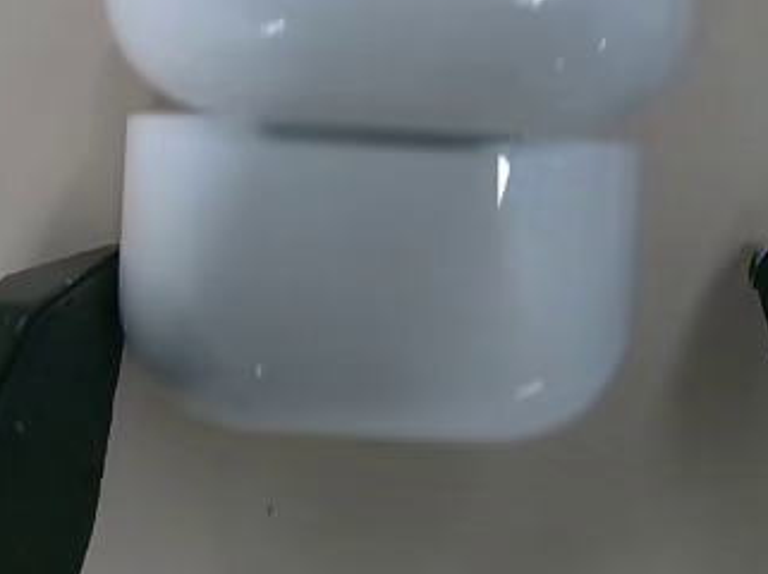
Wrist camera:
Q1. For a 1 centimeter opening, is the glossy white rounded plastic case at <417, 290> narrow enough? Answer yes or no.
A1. no

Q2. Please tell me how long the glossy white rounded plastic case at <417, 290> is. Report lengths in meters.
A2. It comes to about 0.047 meters.

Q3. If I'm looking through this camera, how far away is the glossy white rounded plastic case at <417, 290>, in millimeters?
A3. Close to 82 millimeters.

